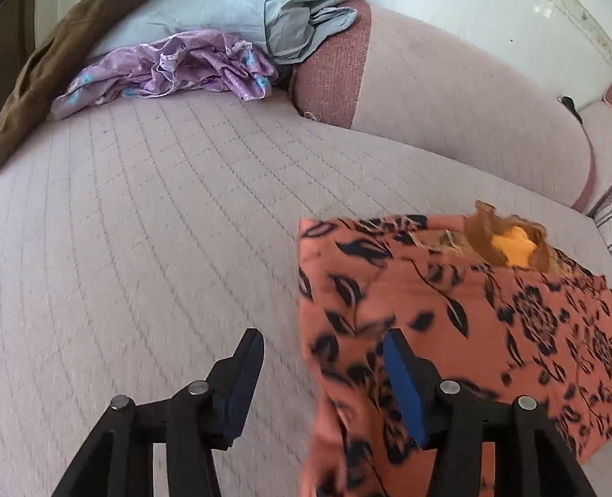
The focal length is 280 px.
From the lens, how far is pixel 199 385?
7.4 centimetres

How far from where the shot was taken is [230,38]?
297 mm

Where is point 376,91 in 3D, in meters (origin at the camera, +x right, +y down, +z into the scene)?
(0.108, -0.253, 0.383)

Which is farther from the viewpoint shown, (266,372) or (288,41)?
(288,41)

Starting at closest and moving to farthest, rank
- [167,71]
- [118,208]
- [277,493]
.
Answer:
[277,493] < [118,208] < [167,71]

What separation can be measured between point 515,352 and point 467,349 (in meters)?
0.055

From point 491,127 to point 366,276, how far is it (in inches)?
17.60

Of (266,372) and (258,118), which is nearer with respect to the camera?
(266,372)

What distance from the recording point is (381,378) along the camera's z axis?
0.461 ft

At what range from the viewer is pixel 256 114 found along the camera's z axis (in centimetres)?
35.6

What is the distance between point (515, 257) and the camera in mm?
228

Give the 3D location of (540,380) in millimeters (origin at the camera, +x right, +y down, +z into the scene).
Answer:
(188, 105, 143)

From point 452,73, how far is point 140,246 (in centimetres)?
51.5

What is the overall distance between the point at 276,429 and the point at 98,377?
0.388 feet

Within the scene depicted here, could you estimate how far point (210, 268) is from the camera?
193 millimetres

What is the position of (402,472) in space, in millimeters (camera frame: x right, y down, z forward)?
(49, 118, 104)

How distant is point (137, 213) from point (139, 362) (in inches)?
5.25

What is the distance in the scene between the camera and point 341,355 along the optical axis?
0.488 ft

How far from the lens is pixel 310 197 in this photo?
0.862ft

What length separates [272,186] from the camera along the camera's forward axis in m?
0.263

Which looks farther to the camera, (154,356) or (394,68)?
(394,68)

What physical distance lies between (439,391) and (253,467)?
11.4 cm

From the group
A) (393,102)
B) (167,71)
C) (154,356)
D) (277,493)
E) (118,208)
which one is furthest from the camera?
(393,102)
